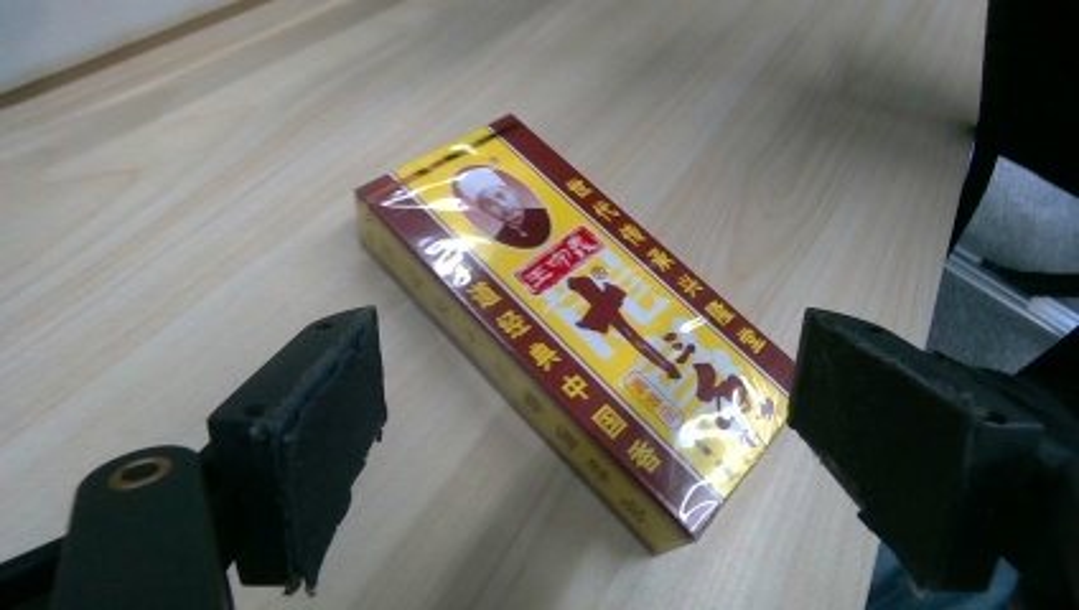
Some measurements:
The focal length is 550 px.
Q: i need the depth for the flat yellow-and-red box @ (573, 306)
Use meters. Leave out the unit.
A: 0.142
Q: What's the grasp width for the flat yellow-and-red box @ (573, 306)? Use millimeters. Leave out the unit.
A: 60
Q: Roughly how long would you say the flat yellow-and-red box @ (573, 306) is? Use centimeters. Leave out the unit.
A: 11.9
